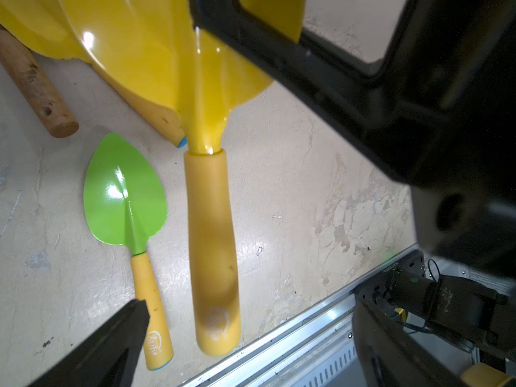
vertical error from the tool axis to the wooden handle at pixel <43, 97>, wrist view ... 0.071 metres up.
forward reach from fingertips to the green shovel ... 0.119 metres.
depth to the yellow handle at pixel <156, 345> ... 0.203 metres.
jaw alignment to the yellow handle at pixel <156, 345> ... 0.088 metres to the left, 0.127 metres down.
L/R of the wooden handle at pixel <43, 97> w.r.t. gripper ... Left.
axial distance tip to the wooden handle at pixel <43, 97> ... 0.116 metres.
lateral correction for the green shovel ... Left.
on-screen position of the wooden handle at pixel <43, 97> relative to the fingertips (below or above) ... Above.
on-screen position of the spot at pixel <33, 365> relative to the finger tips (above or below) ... Below.
